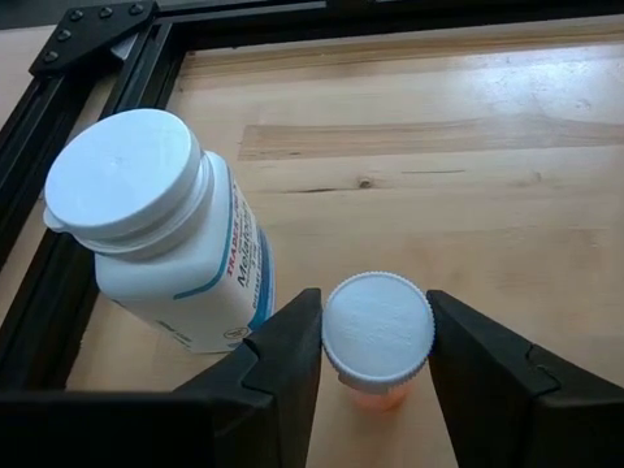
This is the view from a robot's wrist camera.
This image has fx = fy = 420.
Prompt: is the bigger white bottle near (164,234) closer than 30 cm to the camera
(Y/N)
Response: Y

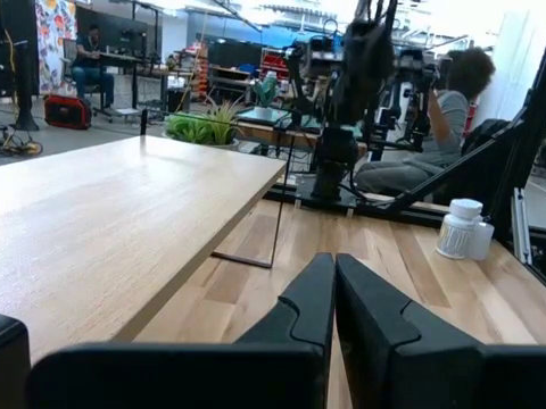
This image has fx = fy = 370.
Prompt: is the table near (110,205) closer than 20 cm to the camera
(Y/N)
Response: N

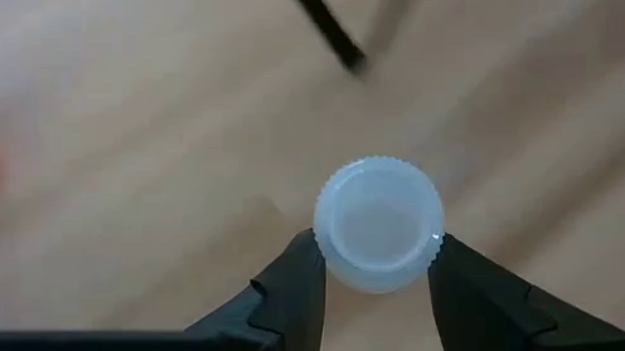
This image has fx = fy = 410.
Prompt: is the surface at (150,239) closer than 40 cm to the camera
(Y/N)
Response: Y

